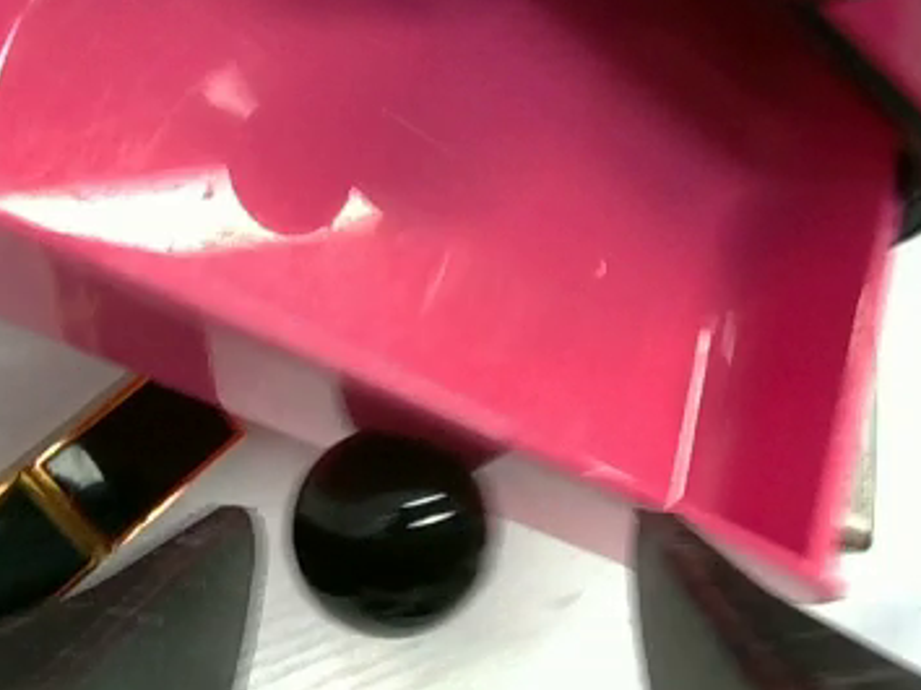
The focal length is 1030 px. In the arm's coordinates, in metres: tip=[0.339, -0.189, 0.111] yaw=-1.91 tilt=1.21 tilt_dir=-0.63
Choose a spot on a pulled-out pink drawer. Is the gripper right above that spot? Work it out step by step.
Pulled-out pink drawer: at (368, 175)
Where the gripper would land: (440, 533)
Offset right in the picture ≈ -0.002 m
Offset up in the picture ≈ 0.064 m
Picture right, in the arm's axes = (cos(yaw), sin(yaw)) = (cos(-1.91), sin(-1.91)) = (-0.333, -0.943)
Picture up, in the arm's axes = (-sin(yaw), cos(yaw)) = (0.943, -0.333)
Move = offset right × picture right + offset up × picture up = -0.002 × (-0.333, -0.943) + 0.064 × (0.943, -0.333) = (0.061, -0.019) m
Target = tip + move = (0.339, -0.189) + (0.061, -0.019) = (0.400, -0.208) m
Distance to move = √(0.061² + (-0.019)²) = 0.064 m
Lined up (within 0.02 m)? 0.064 ≥ 0.02, so no
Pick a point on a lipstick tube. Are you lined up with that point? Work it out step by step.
Lipstick tube: at (42, 527)
Where the gripper would land: (440, 533)
Offset right in the picture ≈ -0.038 m
Offset up in the picture ≈ 0.005 m
Picture right, in the arm's axes = (cos(yaw), sin(yaw)) = (cos(-1.91), sin(-1.91)) = (-0.333, -0.943)
Picture up, in the arm's axes = (-sin(yaw), cos(yaw)) = (0.943, -0.333)
Move = offset right × picture right + offset up × picture up = -0.038 × (-0.333, -0.943) + 0.005 × (0.943, -0.333) = (0.017, 0.034) m
Target = tip + move = (0.339, -0.189) + (0.017, 0.034) = (0.356, -0.155) m
Distance to move = √(0.017² + 0.034²) = 0.038 m
Lined up (within 0.02 m)? 0.038 ≥ 0.02, so no
